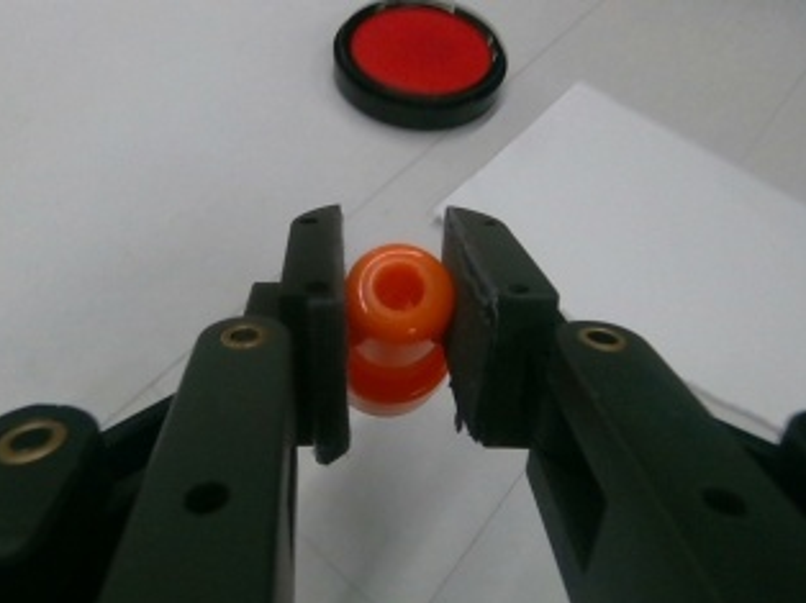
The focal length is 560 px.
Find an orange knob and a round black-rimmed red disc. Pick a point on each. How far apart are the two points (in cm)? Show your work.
Orange knob: pixel (396, 278), depth ≈ 10.3 cm
Round black-rimmed red disc: pixel (419, 55), depth ≈ 21.4 cm
Difference in the image plane ≈ 9.4 cm
Depth difference = 21.4 - 10.3 = 11.1 cm
Total distance = √(difference in the image plane² + depth difference²) = √(9.4² + 11.1²) = 14.5 cm
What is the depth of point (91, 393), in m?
0.148
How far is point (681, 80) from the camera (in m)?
0.235
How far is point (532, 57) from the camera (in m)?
0.237
